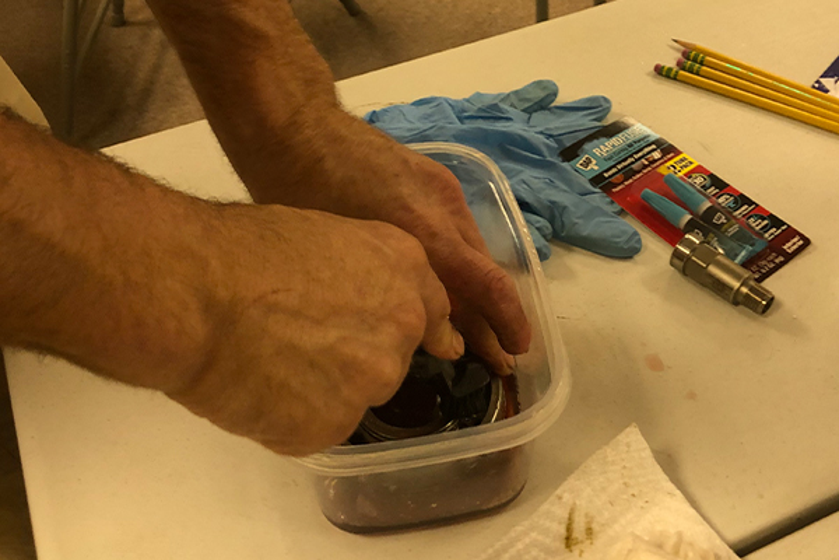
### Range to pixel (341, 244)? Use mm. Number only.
333

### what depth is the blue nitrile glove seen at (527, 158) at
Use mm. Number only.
524

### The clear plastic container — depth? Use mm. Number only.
360

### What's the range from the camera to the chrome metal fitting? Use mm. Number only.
443

